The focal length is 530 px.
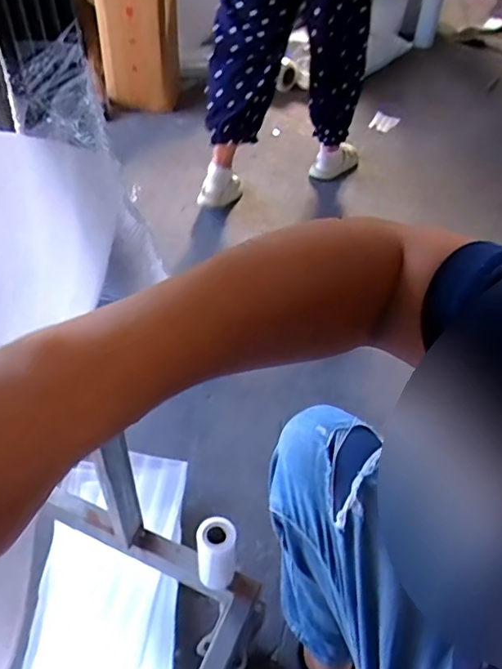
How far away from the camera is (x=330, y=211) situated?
6.099 ft

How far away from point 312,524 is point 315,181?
4.800 ft

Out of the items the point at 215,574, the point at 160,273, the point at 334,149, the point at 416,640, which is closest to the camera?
the point at 160,273

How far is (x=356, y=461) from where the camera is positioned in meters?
0.500

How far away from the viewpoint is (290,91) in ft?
7.382

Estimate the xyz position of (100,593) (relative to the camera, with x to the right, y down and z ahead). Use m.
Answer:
(-0.226, 0.390, 0.791)

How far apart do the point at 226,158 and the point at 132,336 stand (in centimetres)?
141.7

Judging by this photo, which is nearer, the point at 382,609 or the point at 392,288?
the point at 392,288

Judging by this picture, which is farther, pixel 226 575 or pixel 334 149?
pixel 334 149

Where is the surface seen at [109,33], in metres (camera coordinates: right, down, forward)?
(-0.529, -1.128, 1.995)

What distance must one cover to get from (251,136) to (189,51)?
102.9cm

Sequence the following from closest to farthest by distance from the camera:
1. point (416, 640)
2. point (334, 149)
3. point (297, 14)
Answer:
point (416, 640)
point (297, 14)
point (334, 149)

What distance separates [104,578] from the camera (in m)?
0.802

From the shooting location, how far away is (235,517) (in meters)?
0.935

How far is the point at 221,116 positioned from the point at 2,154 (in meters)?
1.344

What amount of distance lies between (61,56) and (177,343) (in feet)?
0.605

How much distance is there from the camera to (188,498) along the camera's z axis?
38.21 inches

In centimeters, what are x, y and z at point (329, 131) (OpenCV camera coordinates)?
(24.2, -63.0, 165.5)

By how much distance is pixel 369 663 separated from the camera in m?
0.461

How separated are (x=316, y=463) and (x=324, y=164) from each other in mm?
1426

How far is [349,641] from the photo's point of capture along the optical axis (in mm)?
485

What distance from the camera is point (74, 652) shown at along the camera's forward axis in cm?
74.9

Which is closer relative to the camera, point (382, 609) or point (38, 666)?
point (382, 609)
